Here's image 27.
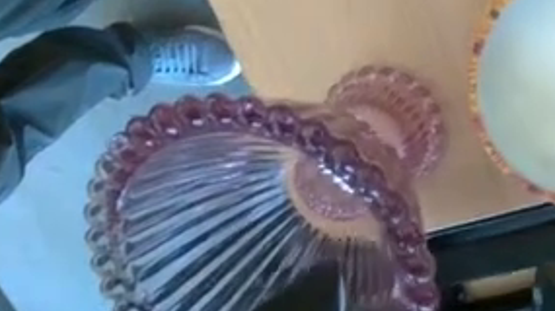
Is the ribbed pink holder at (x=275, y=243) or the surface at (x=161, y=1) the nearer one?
the ribbed pink holder at (x=275, y=243)
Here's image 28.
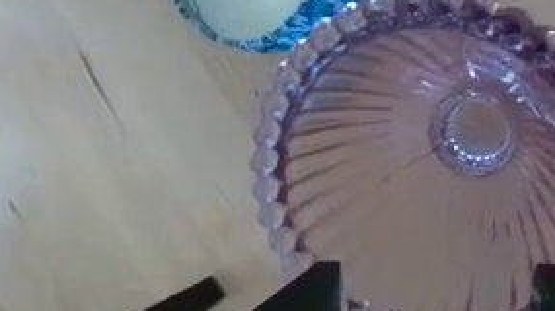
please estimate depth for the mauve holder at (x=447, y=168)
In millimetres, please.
130 mm
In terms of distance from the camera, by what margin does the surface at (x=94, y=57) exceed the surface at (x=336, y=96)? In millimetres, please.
153 mm
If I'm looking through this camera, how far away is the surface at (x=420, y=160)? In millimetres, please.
132 mm
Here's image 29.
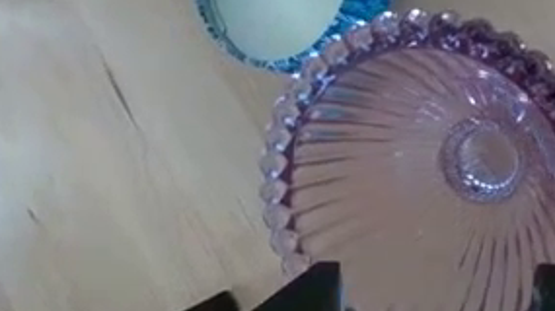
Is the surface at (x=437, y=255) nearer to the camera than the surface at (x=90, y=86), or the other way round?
the surface at (x=437, y=255)
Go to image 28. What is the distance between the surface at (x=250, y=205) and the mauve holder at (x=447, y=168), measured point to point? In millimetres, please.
128 mm
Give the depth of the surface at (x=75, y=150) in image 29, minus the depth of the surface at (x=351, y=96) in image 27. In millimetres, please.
131 mm
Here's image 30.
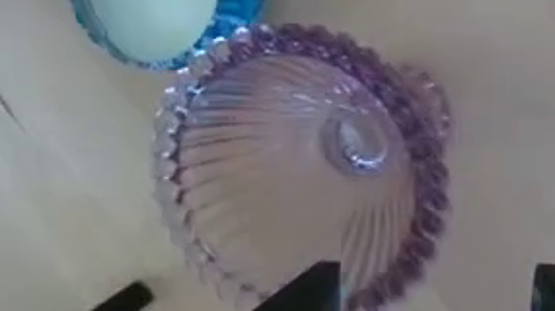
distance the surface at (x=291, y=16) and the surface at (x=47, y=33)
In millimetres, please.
106 mm
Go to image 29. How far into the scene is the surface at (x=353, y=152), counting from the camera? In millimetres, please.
134 mm
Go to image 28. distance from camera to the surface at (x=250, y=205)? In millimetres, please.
248 mm
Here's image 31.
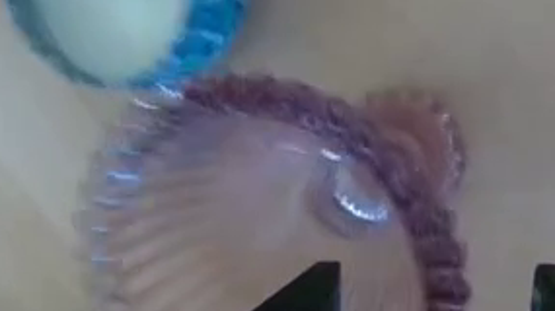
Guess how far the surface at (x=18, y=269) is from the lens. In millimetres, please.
263 mm
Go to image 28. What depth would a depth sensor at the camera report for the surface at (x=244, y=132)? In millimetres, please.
245 mm
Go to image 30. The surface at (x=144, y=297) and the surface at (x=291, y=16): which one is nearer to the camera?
the surface at (x=291, y=16)
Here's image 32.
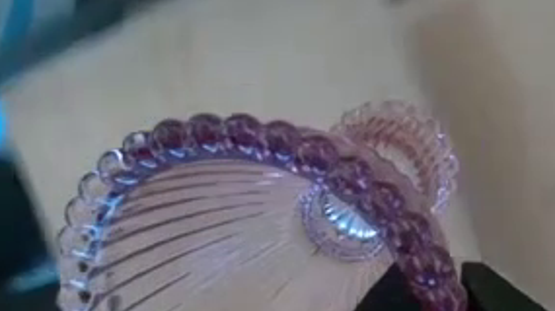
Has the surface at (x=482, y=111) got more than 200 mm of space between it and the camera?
yes
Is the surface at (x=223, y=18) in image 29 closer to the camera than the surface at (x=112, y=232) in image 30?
yes
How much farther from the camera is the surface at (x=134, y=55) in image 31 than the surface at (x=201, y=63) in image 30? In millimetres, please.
29 mm
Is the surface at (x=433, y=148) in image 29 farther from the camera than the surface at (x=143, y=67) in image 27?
no
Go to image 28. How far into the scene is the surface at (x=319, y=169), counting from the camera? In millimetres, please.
134 mm
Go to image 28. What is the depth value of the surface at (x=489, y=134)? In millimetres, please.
124 mm
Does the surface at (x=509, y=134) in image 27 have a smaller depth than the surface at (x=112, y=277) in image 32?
no
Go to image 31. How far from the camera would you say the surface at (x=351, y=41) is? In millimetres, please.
182 mm
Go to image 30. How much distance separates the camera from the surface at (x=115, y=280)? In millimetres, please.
287 mm
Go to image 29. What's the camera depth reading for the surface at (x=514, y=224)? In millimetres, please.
120 mm
